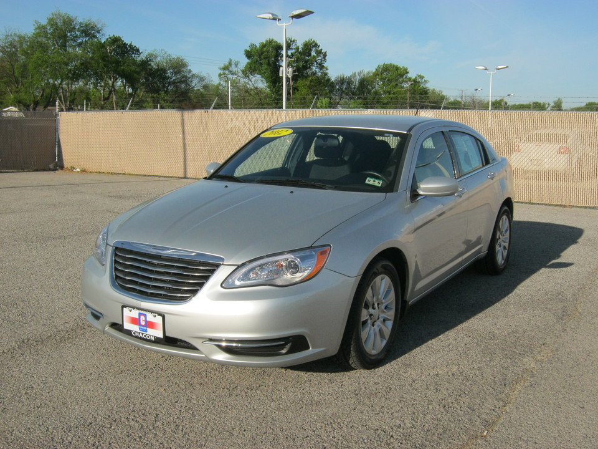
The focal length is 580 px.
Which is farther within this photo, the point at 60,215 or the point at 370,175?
the point at 60,215

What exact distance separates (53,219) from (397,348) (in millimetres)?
6730

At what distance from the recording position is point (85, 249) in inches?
266

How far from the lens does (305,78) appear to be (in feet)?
226

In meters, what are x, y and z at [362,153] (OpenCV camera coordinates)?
(0.48, -0.53, 4.32)

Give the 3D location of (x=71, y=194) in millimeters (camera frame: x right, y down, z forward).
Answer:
(-4741, -618, 12039)

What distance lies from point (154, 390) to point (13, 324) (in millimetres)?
1660

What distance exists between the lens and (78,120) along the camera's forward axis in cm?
1827

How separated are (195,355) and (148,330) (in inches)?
12.1

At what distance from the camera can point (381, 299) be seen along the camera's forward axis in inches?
141

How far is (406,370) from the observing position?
3.57 metres

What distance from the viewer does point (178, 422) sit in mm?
2938

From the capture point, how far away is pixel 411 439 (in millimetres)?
2789

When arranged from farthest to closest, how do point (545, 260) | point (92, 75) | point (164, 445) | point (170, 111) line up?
point (92, 75) → point (170, 111) → point (545, 260) → point (164, 445)

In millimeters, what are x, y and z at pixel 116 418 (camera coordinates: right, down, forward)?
(-939, 997, 2973)

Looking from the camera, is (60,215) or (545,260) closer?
(545,260)

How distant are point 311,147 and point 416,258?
1295mm

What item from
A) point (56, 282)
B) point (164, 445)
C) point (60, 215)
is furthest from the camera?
point (60, 215)

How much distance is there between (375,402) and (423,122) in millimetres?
2450

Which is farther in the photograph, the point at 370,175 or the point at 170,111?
the point at 170,111

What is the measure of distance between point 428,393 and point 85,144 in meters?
17.0

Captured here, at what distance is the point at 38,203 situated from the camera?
35.0 ft

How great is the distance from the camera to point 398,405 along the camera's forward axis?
3.12 m
